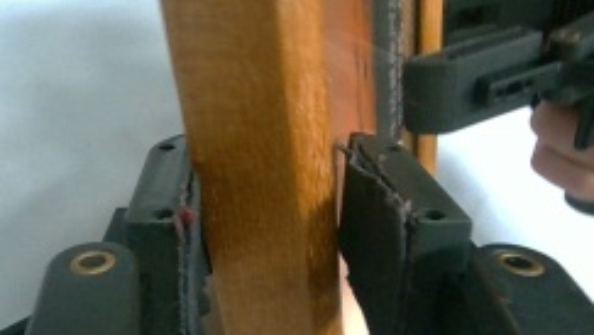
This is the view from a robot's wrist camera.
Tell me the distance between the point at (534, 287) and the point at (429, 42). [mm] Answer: 126 millimeters
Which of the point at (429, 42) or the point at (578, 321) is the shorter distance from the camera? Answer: the point at (578, 321)
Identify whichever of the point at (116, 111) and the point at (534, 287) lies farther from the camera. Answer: the point at (116, 111)
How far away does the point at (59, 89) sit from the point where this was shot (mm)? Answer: 167 millimeters
